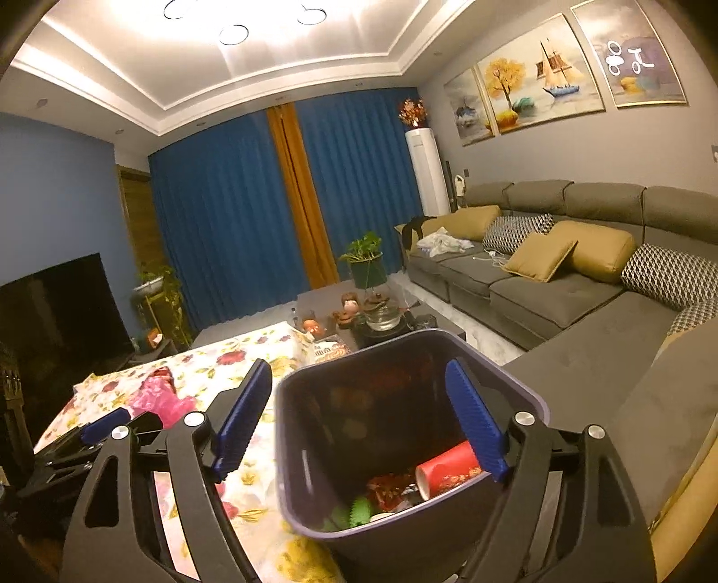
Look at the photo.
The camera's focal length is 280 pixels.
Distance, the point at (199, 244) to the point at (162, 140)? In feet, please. The point at (162, 140) lies at a distance from the point at (199, 244) of about 4.7 feet.
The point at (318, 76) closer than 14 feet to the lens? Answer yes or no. yes
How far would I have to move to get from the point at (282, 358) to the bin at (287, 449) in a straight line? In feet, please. The actual distance between the point at (282, 358) and the bin at (287, 449) is close to 0.9 feet.
